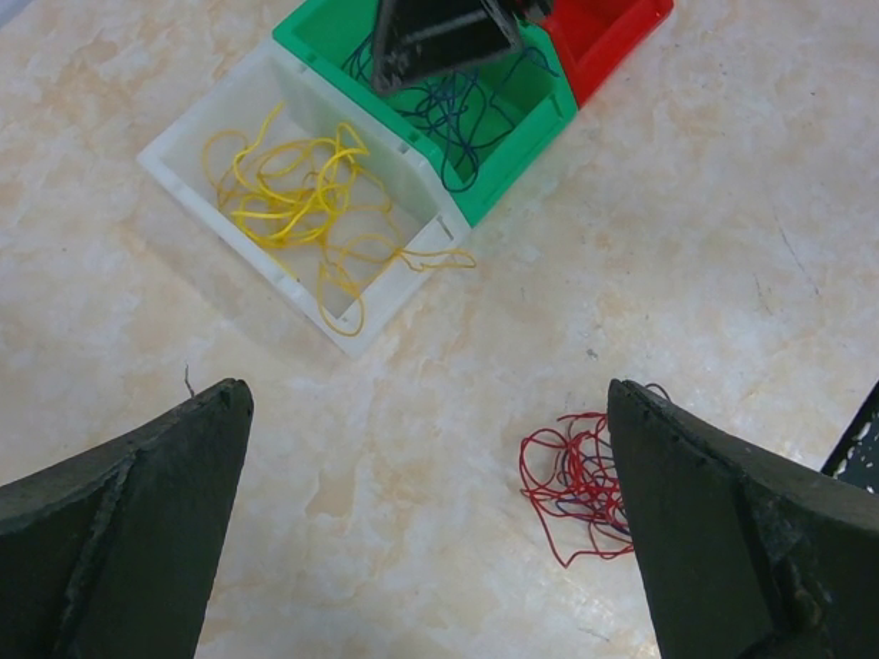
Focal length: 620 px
### Turned upside down by a half turn, would the image show the white plastic bin seen at (271, 80) in its right half?
A. no
B. yes
B

### If you faced the camera, which of your ears, right or left, would be nearer to the white plastic bin seen at (271, 80)?
A. right
B. left
A

